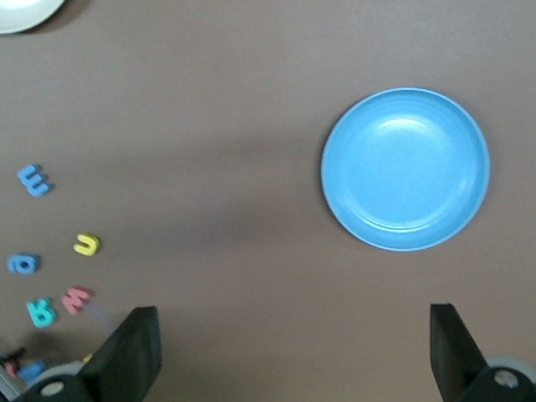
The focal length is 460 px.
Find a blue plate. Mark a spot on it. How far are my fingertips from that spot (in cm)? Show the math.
Where the fingertips would meet: pixel (296, 311), depth ≈ 16.4 cm
Blue plate: pixel (407, 157), depth ≈ 55.9 cm
Forward = object depth − fingertip depth = 55.9 − 16.4 = 39.5 cm
Right of the fingertips ≈ 10.9 cm
Down from the fingertips ≈ -4.4 cm
Total distance = √(forward² + right² + down²) = √(39.5² + 10.9² + (-4.4)²) = 41.2 cm
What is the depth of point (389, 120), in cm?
55.2
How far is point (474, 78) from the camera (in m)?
0.549
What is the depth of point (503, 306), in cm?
59.0
